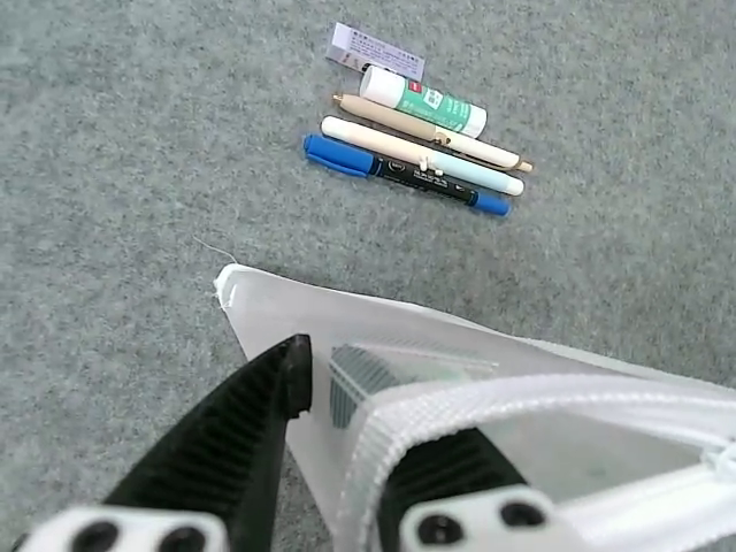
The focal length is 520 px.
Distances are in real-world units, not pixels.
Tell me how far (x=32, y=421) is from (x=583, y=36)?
410 mm

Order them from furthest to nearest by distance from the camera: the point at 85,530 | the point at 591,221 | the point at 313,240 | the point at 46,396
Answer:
the point at 591,221, the point at 313,240, the point at 46,396, the point at 85,530

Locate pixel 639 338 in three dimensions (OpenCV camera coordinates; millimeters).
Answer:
(202, 48, 370)

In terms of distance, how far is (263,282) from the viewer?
0.268 metres

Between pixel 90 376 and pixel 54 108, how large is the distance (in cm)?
12.7

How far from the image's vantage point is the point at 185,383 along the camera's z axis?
0.257 meters

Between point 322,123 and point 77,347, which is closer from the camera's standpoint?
point 77,347

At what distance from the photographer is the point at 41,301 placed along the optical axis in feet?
0.783

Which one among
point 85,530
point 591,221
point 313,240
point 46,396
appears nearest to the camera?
point 85,530

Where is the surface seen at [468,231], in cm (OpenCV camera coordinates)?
(7.2, -2.4, 32.4)

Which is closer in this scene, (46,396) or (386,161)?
(46,396)

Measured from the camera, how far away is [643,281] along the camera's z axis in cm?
37.5

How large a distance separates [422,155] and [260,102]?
0.098 metres

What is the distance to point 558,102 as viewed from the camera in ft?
1.177

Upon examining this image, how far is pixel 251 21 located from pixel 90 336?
0.604 ft

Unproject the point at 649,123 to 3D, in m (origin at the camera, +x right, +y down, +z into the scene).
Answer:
(0.219, -0.109, 0.389)

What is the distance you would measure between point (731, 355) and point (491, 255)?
0.755 ft

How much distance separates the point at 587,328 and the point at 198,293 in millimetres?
254

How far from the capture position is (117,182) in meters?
0.255

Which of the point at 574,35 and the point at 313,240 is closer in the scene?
the point at 313,240

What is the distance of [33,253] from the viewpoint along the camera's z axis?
23.9 centimetres

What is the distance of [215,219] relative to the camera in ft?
0.884

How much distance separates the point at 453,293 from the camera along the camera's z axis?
317mm
